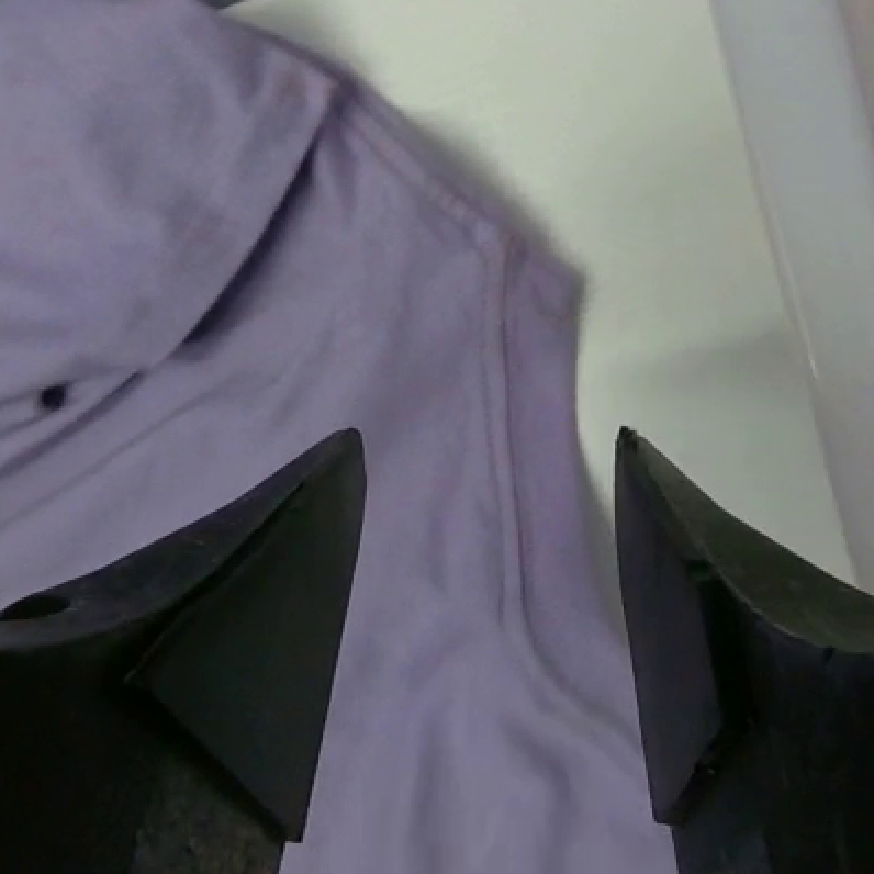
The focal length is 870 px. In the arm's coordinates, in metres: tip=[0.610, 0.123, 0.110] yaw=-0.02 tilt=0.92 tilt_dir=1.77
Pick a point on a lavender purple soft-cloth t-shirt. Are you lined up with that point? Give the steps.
Lavender purple soft-cloth t-shirt: at (178, 229)
Going straight down, the gripper lands at: (592, 419)
Offset right in the image: about -0.113 m
Offset up in the image: about 0.053 m
Image right, in the arm's axes = (cos(yaw), sin(yaw)) = (cos(-0.02), sin(-0.02)) = (1.000, -0.020)
Image up, in the arm's axes = (-sin(yaw), cos(yaw)) = (0.020, 1.000)
Move = offset right * image right + offset up * image up = -0.113 * (1.000, -0.020) + 0.053 * (0.020, 1.000) = (-0.112, 0.055) m
Target = tip + move = (0.610, 0.123) + (-0.112, 0.055) = (0.498, 0.178) m
Length of the move = sqrt((-0.112)^2 + 0.055^2) = 0.125 m
Lined up (within 0.02 m)? 0.125 >= 0.02, so no
